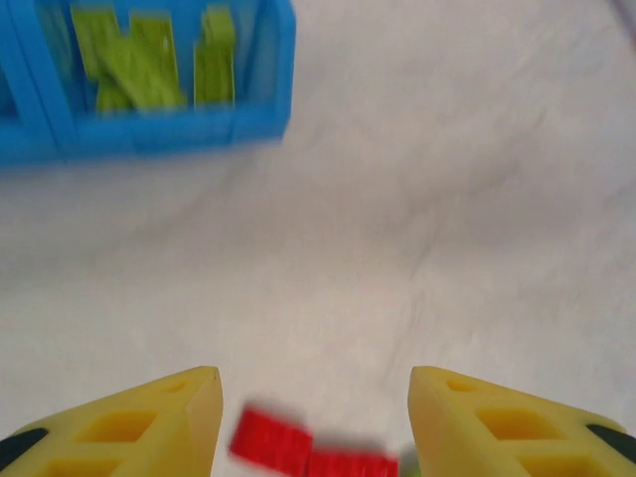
Prompt: How far away from the viewer does the point at (211,166) sit in centimeters? No need to be exact.
Response: 32 cm.

Prompt: Work out how far the point at (283,41) is from the camera's viewpoint. Answer in centimeters. No need to be exact.
Response: 25 cm.

Prompt: Let me know the depth of the point at (79,269). Answer in centimeters. No need to be exact.
Response: 27 cm.

Prompt: distance camera the point at (402,14)
Answer in centimeters. No need to be exact.
Response: 45 cm.

Prompt: What depth would a depth sensor at the camera report for the point at (44,227) in centimeters? No need to be exact.
Response: 27 cm.

Prompt: checking depth order, the point at (194,439) or the point at (340,171) nearer the camera?
Response: The point at (194,439).

Prompt: Estimate the real-world distance between the point at (211,166) and the point at (194,439). Answer in centimeters. No need to be exact.
Response: 27 cm.

